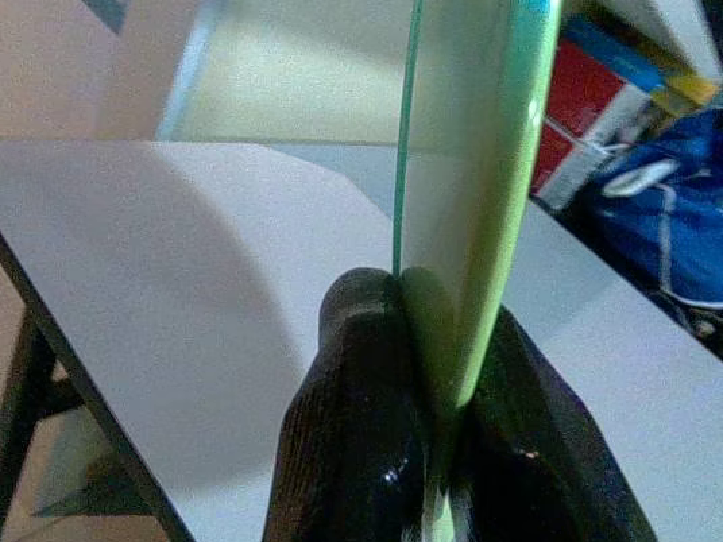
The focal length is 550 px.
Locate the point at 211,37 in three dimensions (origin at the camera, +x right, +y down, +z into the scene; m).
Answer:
(-0.124, -0.193, 0.440)

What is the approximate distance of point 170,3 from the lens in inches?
16.81

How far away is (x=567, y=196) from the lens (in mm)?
884

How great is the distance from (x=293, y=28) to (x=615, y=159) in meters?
0.60

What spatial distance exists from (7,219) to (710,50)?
0.93m

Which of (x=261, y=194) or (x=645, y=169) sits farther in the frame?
(x=645, y=169)

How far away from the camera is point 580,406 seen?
6.4 centimetres

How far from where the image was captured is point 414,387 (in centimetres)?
6.4

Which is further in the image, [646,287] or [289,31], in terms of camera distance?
[646,287]

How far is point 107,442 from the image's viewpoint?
0.772 feet

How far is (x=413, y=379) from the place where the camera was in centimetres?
6.5

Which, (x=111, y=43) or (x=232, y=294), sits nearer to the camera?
(x=232, y=294)

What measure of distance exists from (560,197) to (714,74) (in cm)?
32.7

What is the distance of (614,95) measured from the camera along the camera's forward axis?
815 mm

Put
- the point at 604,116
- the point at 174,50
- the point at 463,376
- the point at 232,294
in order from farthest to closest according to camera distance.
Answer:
the point at 604,116
the point at 174,50
the point at 232,294
the point at 463,376

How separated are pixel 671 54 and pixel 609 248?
1.058 ft

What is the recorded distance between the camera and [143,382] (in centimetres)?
26.3

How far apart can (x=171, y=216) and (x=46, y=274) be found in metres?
0.10

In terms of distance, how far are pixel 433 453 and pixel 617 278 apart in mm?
782

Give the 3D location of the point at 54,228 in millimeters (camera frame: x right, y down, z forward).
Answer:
(-175, -24, 309)

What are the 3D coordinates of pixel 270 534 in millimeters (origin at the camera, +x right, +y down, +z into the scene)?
(-10, 28, 59)

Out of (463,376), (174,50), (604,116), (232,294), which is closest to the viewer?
(463,376)

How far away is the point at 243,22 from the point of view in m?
0.45
